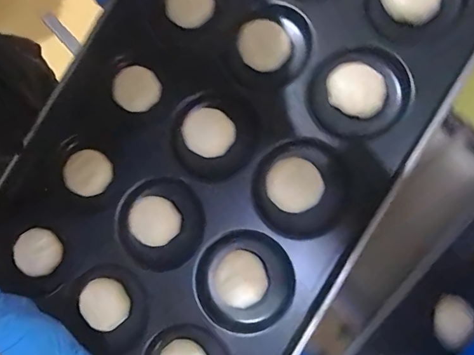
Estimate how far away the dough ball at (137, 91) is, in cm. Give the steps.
Opposite edges: (112, 89), (162, 89)
Actual size ≈ 6.2 cm
Size in the image = 162 - 112 = 50 px
Focal length ≈ 420 px
Depth = focal length * actual size / size in the image = 420 * 6.2 / 50 = 52.1 cm
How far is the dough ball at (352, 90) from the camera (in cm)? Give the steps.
Opposite edges: (326, 89), (387, 89)
Actual size ≈ 6.5 cm
Size in the image = 387 - 326 = 61 px
Depth = focal length * actual size / size in the image = 420 * 6.5 / 61 = 44.8 cm
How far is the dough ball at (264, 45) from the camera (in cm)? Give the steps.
Opposite edges: (236, 46), (292, 46)
Actual size ≈ 6.4 cm
Size in the image = 292 - 236 = 56 px
Depth = focal length * actual size / size in the image = 420 * 6.4 / 56 = 48.0 cm
